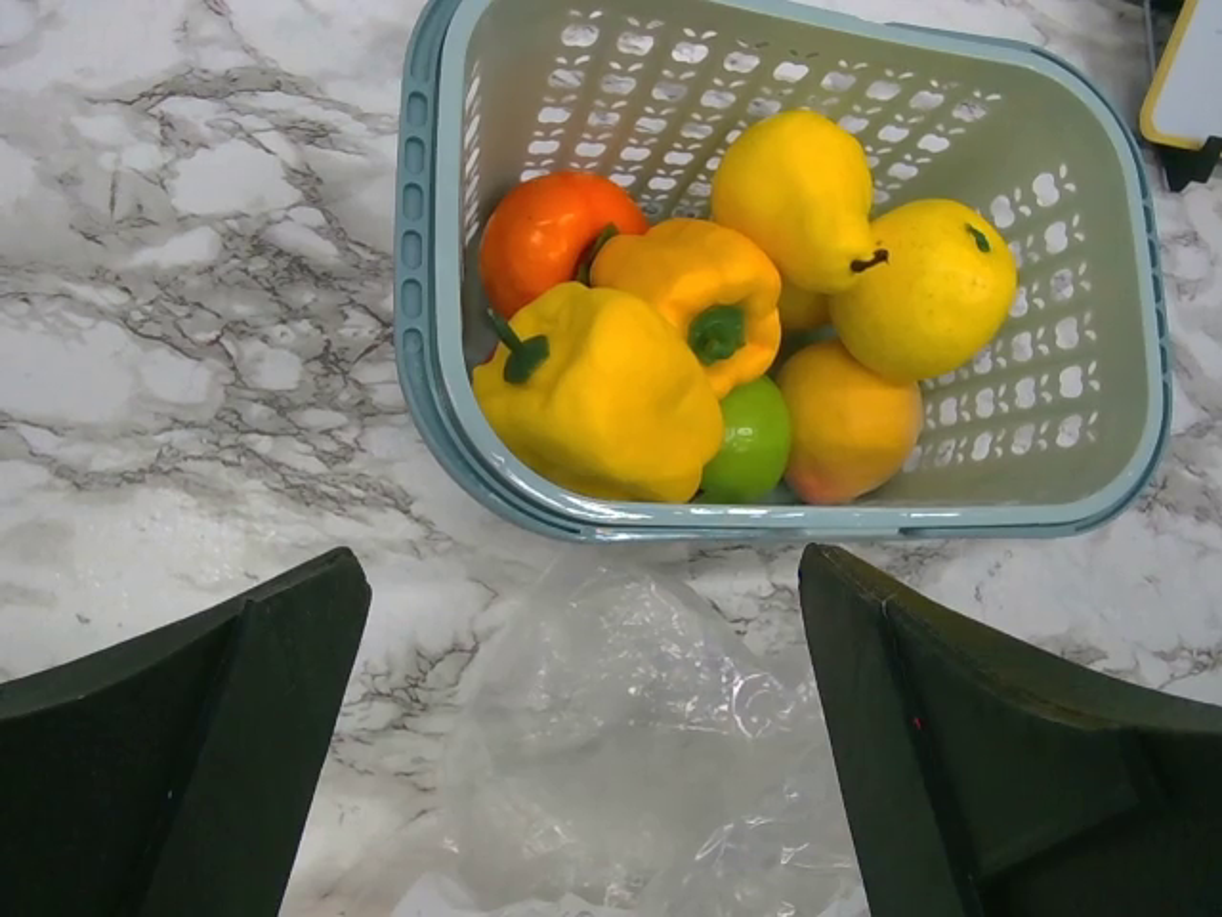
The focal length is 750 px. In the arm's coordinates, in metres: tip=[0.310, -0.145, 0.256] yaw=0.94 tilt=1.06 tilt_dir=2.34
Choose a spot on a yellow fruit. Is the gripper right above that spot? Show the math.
Yellow fruit: at (923, 314)
Spot straight below the gripper: (462, 579)
Error right in the picture ≈ 0.180 m
Error up in the picture ≈ 0.110 m
Picture right, in the arm's axes = (cos(yaw), sin(yaw)) = (cos(0.94), sin(0.94)) = (0.590, 0.808)
Picture up, in the arm's axes = (-sin(yaw), cos(yaw)) = (-0.808, 0.590)
Move = error right * picture right + error up * picture up = 0.180 * (0.590, 0.808) + 0.110 * (-0.808, 0.590) = (0.017, 0.210) m
Target = tip + move = (0.310, -0.145) + (0.017, 0.210) = (0.327, 0.065) m
Distance to move = sqrt(0.017^2 + 0.210^2) = 0.211 m
Lined up (within 0.02 m)? 0.211 >= 0.02, so no
